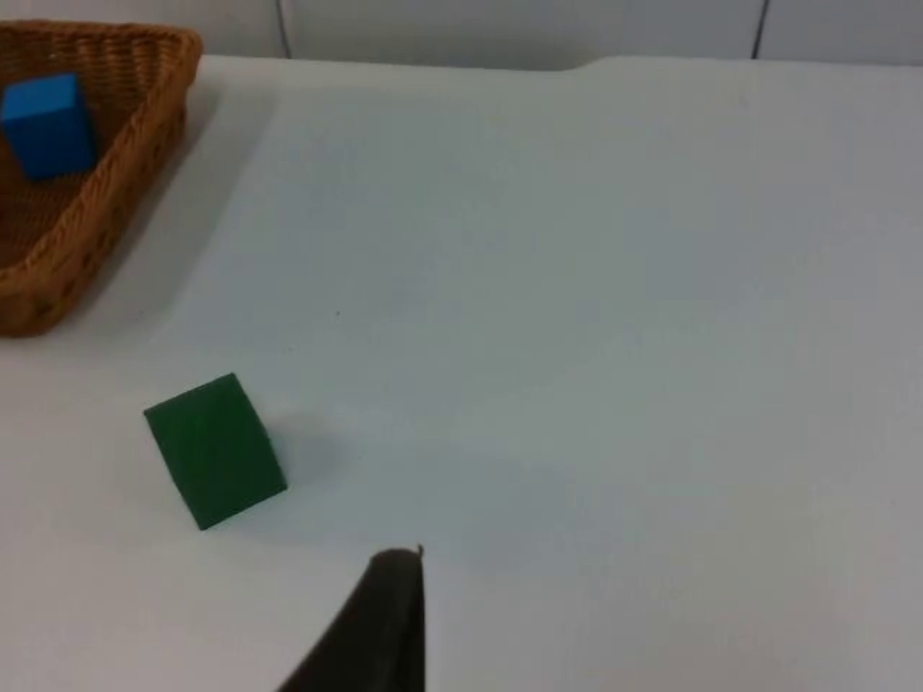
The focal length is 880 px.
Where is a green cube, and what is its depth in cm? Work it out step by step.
Location: (214, 449)
Edge pixels: (188, 391), (246, 507)
Span in pixels = sqrt((246 - 188)**2 + (507 - 391)**2) = 130 px
True span ~ 6.7 cm
Distance from the camera = focal length * true span / span in pixels = 880 * 6.7 / 130 = 45.4 cm
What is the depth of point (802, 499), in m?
0.448
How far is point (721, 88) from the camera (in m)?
0.691
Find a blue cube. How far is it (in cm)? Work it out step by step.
Location: (46, 126)
Edge pixels: (36, 78), (57, 176)
Span in pixels = sqrt((57 - 36)**2 + (176 - 78)**2) = 100 px
True span ~ 7.1 cm
Distance from the camera = focal length * true span / span in pixels = 880 * 7.1 / 100 = 62.5 cm
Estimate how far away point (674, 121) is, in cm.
66.6
